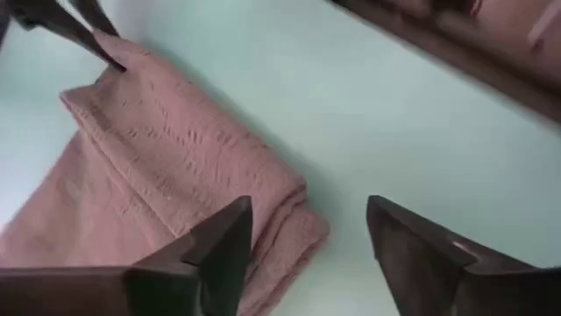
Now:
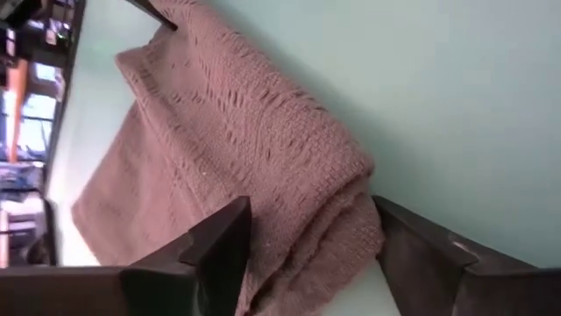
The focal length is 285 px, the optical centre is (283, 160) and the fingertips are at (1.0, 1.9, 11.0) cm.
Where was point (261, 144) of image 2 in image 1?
[221, 173]
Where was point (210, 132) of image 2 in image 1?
[171, 163]
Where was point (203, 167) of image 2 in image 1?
[167, 192]
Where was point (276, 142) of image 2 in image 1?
[234, 172]
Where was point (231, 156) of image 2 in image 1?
[193, 183]
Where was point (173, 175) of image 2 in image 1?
[129, 202]
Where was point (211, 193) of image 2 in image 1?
[177, 213]
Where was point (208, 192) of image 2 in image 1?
[173, 213]
